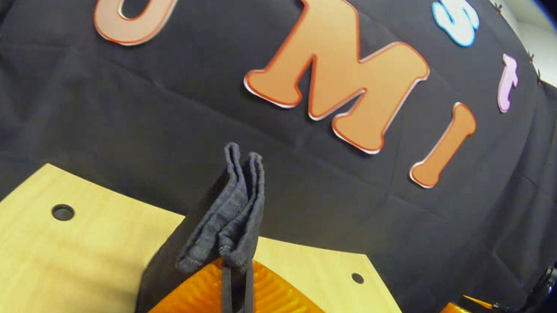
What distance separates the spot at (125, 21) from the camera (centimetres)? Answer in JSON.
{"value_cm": 33.5}
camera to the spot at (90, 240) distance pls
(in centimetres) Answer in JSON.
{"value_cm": 34.2}
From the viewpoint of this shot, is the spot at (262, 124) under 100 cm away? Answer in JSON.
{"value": true}
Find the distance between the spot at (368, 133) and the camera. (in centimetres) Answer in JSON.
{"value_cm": 54.2}
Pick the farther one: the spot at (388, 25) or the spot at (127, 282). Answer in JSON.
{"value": "spot at (388, 25)"}
